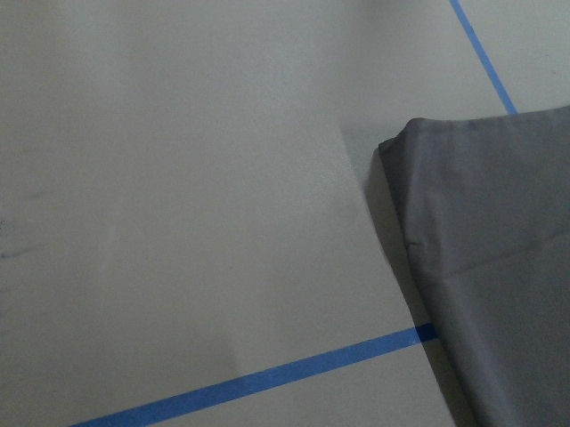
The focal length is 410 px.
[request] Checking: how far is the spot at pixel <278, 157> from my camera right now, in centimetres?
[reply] I'd say 28.4 cm.
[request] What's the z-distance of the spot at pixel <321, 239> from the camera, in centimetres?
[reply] 26.7 cm, roughly.
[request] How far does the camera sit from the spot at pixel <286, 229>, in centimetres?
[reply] 26.5 cm or so.
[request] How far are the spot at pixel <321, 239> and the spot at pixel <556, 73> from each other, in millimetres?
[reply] Just about 300 mm.
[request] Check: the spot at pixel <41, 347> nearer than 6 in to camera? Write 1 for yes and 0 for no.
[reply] 0
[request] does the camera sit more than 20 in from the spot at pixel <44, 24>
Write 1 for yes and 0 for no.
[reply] 0
